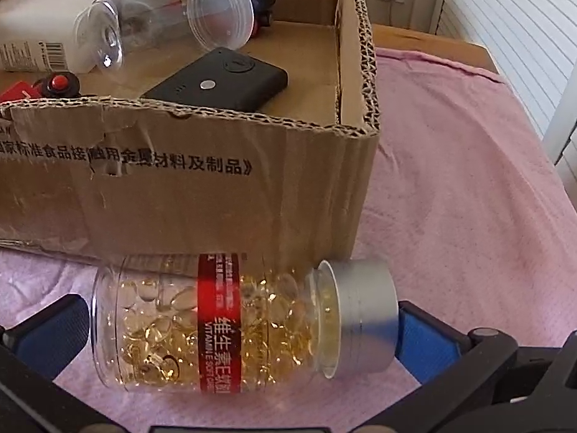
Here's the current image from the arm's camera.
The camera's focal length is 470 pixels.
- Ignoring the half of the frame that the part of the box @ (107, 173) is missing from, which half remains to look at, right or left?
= left
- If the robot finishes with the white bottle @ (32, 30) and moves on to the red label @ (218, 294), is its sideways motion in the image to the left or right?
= right
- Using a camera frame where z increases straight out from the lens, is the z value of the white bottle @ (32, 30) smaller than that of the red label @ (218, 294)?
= no
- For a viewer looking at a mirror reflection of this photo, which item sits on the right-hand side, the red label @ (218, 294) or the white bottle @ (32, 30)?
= the white bottle
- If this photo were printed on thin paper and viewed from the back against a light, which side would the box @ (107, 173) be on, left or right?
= right
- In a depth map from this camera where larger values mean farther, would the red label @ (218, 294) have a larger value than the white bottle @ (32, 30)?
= no
